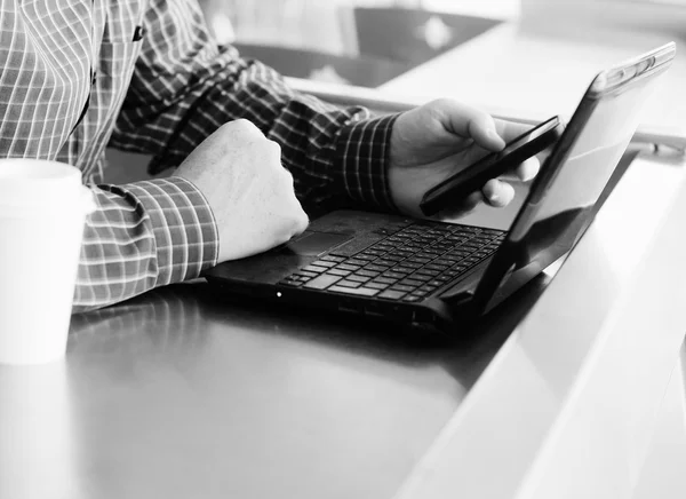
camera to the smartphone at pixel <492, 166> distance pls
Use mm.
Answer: 1137 millimeters
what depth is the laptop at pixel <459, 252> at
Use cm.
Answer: 109.1 centimeters
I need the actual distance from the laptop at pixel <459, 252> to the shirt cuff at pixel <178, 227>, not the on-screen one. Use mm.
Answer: 199 millimeters
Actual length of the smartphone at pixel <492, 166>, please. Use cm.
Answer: 12.3 centimeters
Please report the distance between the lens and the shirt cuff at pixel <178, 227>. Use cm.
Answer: 104.8 centimeters
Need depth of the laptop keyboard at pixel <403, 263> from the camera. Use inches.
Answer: 41.2 inches
